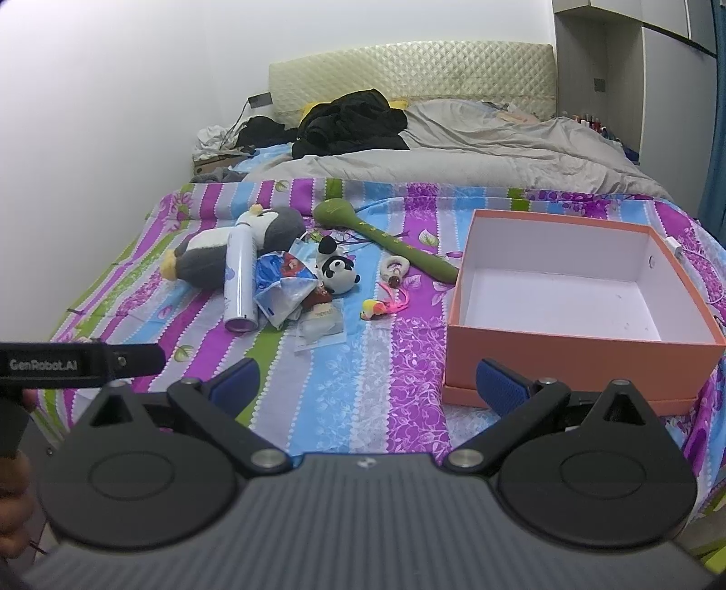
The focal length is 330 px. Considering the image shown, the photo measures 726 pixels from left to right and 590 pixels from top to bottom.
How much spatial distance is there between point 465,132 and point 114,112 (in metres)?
1.54

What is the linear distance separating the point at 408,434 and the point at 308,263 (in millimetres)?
384

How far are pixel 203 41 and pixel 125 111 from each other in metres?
0.96

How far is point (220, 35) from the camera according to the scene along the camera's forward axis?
1.70 m

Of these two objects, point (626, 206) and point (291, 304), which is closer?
point (291, 304)

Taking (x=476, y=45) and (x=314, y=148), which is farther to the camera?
(x=476, y=45)

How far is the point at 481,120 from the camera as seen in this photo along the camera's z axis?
1.14m

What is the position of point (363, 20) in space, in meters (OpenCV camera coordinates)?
(-0.035, -1.601, 1.635)

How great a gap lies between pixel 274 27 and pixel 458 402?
2335 mm

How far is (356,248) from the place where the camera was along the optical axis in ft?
2.32

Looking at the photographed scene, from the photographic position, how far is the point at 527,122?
1167 mm

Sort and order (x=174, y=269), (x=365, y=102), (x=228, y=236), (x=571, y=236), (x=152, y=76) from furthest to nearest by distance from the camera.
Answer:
(x=152, y=76) → (x=365, y=102) → (x=228, y=236) → (x=174, y=269) → (x=571, y=236)

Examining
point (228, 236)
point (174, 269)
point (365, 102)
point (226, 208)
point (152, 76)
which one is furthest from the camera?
point (152, 76)

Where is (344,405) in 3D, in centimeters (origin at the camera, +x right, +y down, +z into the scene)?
(-3.0, 15.4, 39.0)

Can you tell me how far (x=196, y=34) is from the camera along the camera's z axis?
1.57 meters

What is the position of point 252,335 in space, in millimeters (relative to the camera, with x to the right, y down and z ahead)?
(-189, 92, 521)

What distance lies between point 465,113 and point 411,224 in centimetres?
70.7

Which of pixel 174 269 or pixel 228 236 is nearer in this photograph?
pixel 174 269

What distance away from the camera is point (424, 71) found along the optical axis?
1.74 meters

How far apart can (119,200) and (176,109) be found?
0.71 metres

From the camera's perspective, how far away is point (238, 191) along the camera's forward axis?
938 millimetres

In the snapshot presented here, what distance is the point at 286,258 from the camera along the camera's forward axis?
0.62m

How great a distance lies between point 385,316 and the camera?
1.727 feet
